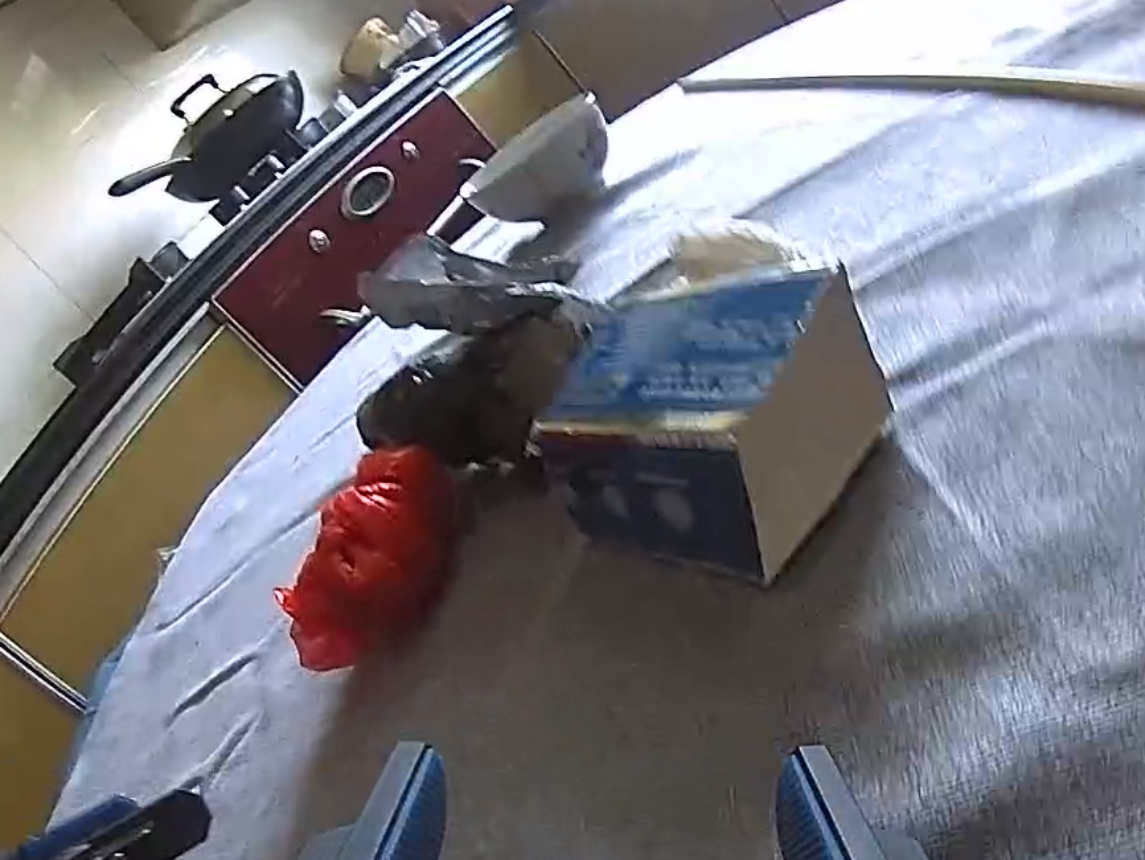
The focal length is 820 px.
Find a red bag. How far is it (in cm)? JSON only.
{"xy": [373, 570], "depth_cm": 25.9}
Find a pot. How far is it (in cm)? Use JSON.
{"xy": [233, 134], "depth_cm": 108.3}
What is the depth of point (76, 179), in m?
1.17
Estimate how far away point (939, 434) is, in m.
0.18
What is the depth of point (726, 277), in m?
0.21
